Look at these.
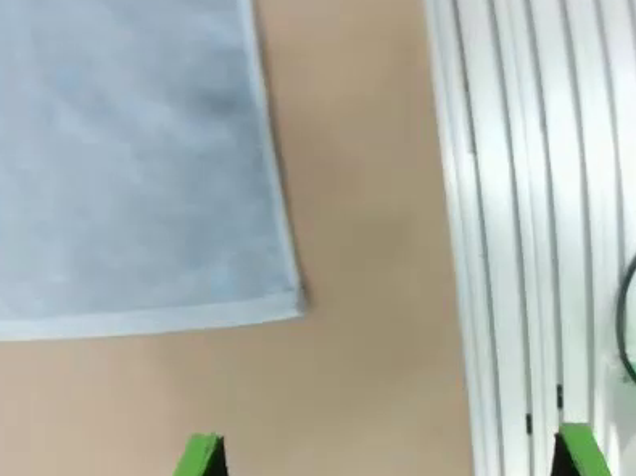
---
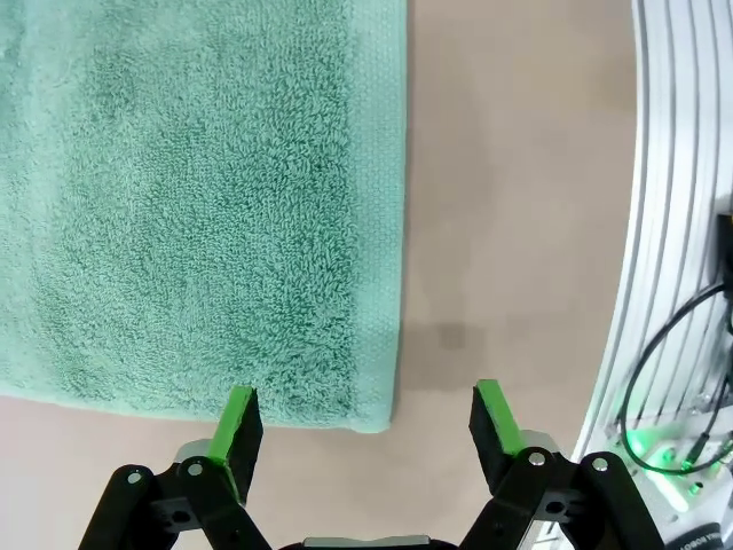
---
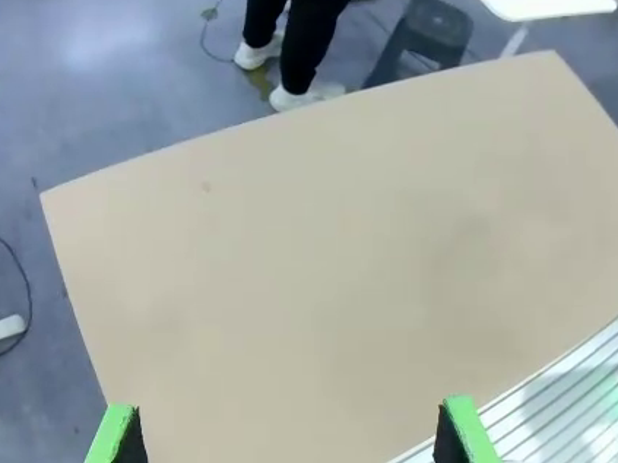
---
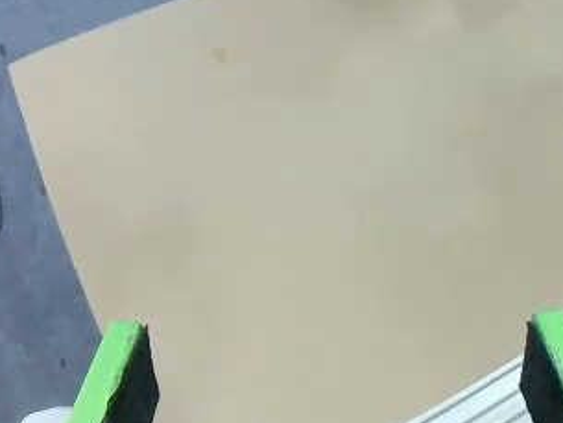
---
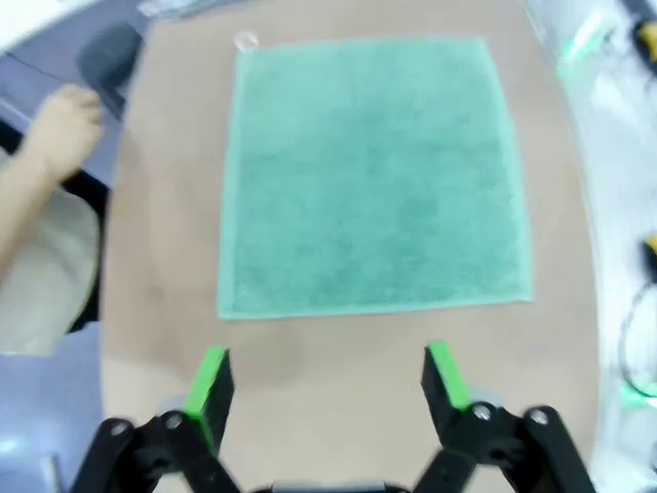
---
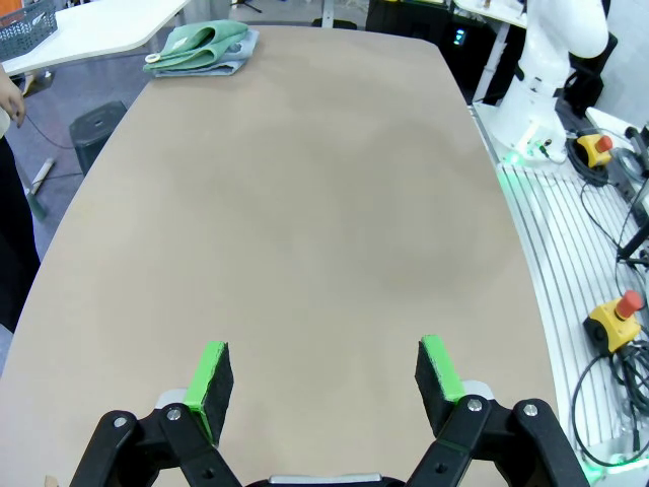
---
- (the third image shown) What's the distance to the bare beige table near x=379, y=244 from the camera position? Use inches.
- 33.1 inches
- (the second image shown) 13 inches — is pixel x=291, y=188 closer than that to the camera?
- yep
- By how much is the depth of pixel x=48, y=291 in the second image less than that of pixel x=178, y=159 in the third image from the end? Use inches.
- 24.6 inches
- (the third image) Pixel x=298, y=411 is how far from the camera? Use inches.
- 27.5 inches
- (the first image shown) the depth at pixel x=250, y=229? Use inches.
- 14.7 inches
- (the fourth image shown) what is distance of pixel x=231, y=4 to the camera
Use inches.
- 33.6 inches
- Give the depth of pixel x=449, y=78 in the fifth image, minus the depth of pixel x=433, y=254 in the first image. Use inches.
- 2.5 inches
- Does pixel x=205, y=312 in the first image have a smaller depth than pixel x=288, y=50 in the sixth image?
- yep
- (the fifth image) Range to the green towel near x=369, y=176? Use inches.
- 15.7 inches
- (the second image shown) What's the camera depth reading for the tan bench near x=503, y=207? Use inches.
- 5.5 inches
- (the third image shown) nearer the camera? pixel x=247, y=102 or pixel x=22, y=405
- pixel x=22, y=405
